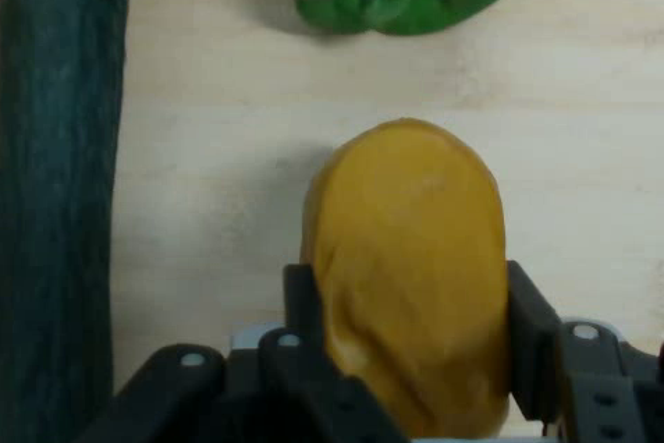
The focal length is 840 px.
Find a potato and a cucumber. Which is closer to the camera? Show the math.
Potato: pixel (412, 269), depth ≈ 17.2 cm
Cucumber: pixel (57, 199), depth ≈ 23.4 cm
Comparison: 17.2 < 23.4
Closer: potato
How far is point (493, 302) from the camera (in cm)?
17.1
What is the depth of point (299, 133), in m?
0.266
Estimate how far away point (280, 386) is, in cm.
13.2
